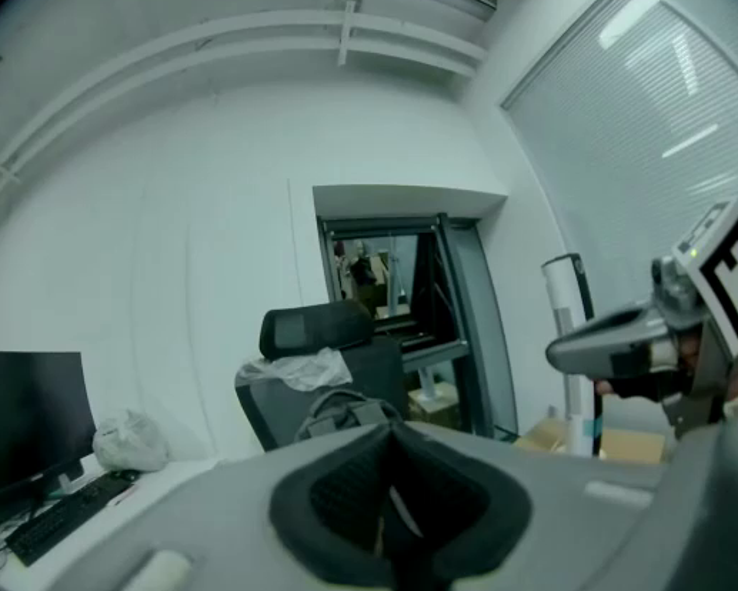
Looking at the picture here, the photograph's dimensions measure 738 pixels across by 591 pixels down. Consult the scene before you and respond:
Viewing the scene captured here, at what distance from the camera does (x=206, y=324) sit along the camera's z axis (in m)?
0.80

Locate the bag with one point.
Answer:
(344, 414)

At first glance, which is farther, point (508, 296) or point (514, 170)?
point (508, 296)

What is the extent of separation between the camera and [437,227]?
1.46 metres

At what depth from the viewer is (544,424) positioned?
93.4cm

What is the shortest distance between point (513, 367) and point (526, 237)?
1.00m

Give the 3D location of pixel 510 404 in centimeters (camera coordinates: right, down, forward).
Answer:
(115.7, 87.8, 142.0)

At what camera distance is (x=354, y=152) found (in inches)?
44.03

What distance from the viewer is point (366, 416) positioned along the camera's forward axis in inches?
18.51

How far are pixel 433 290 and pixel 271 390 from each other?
50.88 inches

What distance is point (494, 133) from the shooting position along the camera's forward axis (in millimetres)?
1280

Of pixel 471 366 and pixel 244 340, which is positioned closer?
pixel 244 340

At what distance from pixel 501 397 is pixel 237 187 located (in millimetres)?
2236

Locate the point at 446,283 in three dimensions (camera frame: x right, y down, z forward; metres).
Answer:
(0.525, -0.089, 1.421)

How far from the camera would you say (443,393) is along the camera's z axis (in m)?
1.94

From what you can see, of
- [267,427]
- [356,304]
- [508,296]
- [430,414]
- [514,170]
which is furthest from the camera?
[430,414]

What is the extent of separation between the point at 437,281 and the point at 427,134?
1047 millimetres

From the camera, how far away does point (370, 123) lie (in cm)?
121.2
